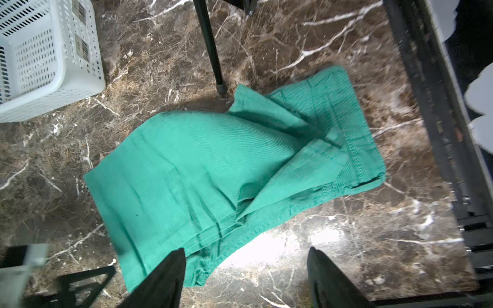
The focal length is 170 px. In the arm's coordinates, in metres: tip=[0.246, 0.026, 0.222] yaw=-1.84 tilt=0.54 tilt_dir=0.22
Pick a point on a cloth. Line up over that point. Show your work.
Cloth: pixel (206, 177)
Where the gripper would land: (273, 197)
Gap right in the picture ≈ -0.120 m
Gap up in the picture ≈ 0.018 m
Picture right, in the arm's axes = (cos(yaw), sin(yaw)) = (cos(-1.84), sin(-1.84)) = (-0.266, -0.964)
Picture up, in the arm's axes = (-sin(yaw), cos(yaw)) = (0.964, -0.266)
Move = gap right × picture right + gap up × picture up = -0.120 × (-0.266, -0.964) + 0.018 × (0.964, -0.266) = (0.049, 0.111) m
Goal = tip + move = (0.246, 0.026) + (0.049, 0.111) = (0.295, 0.137) m
Distance to move = √(0.049² + 0.111²) = 0.121 m
Lined up to begin with (within 0.02 m)? 0.121 ≥ 0.02, so no
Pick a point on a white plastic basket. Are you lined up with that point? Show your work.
White plastic basket: pixel (55, 87)
Where the gripper would land: (273, 197)
Gap right in the picture ≈ -0.358 m
Gap up in the picture ≈ 0.159 m
Picture right, in the arm's axes = (cos(yaw), sin(yaw)) = (cos(-1.84), sin(-1.84)) = (-0.266, -0.964)
Picture up, in the arm's axes = (-sin(yaw), cos(yaw)) = (0.964, -0.266)
Move = gap right × picture right + gap up × picture up = -0.358 × (-0.266, -0.964) + 0.159 × (0.964, -0.266) = (0.249, 0.303) m
Goal = tip + move = (0.246, 0.026) + (0.249, 0.303) = (0.495, 0.329) m
Distance to move = √(0.249² + 0.303²) = 0.392 m
Lined up (within 0.02 m)? 0.392 ≥ 0.02, so no
